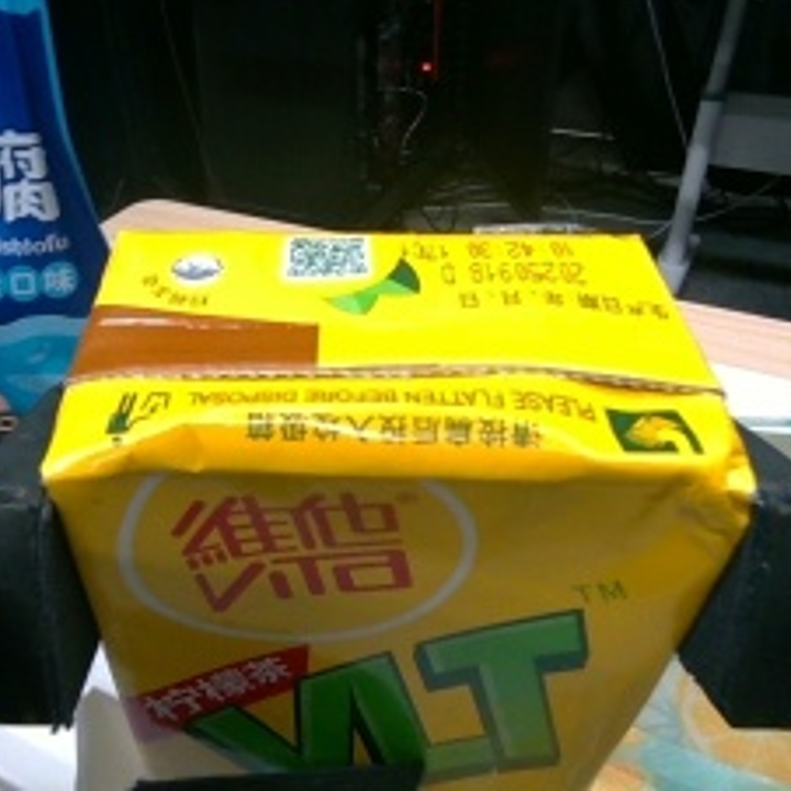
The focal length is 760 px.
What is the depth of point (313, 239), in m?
0.09
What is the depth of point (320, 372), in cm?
7.2
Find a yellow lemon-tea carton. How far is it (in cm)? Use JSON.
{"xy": [383, 477], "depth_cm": 6.6}
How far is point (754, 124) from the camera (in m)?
1.45
